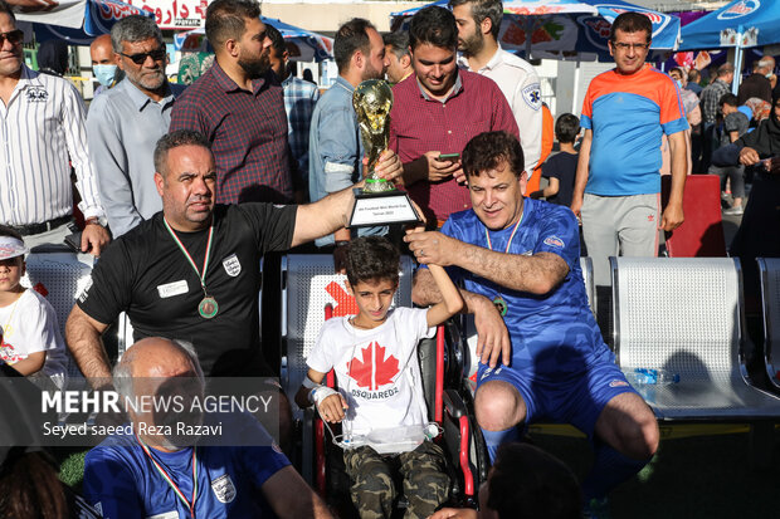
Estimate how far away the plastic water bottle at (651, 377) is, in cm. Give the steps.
Opposite edges: (625, 376), (679, 376)
Real size ≈ 33.4 cm
Size in pixels = 679 - 625 = 54 px
Focal length ≈ 730 px
Depth = focal length * real size / size in pixels = 730 * 33.4 / 54 = 451.5 cm
